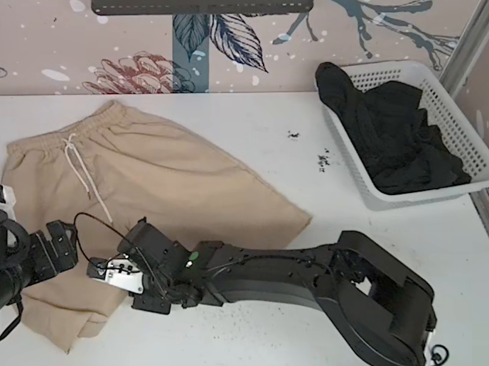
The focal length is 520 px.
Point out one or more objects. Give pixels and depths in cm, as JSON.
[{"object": "black shorts in basket", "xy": [388, 124], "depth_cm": 110.0}]
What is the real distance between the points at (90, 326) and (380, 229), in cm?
57.8
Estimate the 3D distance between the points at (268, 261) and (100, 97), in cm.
73.2
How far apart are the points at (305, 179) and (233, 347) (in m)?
0.38
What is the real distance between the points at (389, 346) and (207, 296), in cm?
24.3
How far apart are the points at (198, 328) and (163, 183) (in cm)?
30.4
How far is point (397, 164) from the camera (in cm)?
109.2
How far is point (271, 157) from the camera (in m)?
1.12
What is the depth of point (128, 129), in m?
1.15
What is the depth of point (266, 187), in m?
1.06
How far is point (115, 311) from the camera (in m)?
0.89
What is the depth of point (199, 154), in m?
1.12
